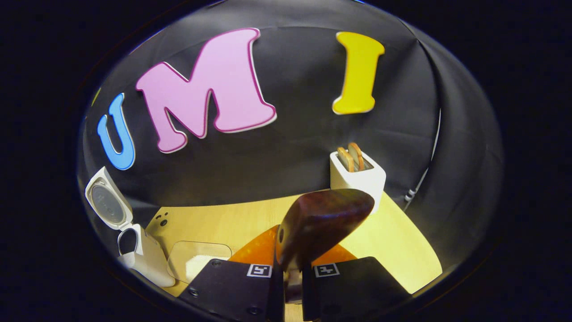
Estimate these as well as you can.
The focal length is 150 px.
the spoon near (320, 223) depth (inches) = 2
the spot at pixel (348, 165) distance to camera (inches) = 15
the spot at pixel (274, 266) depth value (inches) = 3
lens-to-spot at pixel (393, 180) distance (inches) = 19
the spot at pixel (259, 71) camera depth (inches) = 10
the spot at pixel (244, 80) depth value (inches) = 10
